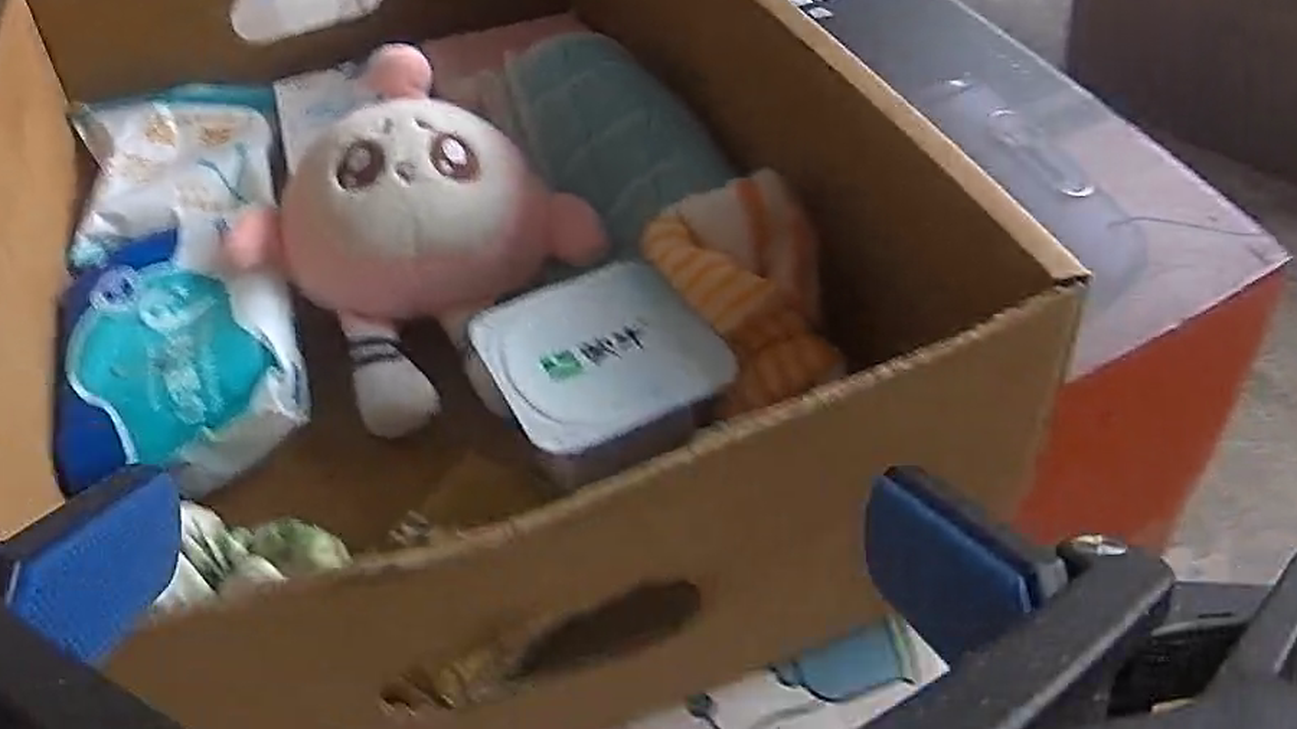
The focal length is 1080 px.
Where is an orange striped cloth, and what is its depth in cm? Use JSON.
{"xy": [742, 270], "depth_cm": 31.2}
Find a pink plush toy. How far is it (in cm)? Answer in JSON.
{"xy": [411, 198], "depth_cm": 37.6}
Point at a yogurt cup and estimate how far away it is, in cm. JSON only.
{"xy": [598, 378], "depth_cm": 29.8}
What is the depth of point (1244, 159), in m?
1.094
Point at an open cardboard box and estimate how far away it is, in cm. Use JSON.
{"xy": [548, 601], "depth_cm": 23.7}
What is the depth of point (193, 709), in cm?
22.7
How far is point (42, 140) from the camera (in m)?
0.449
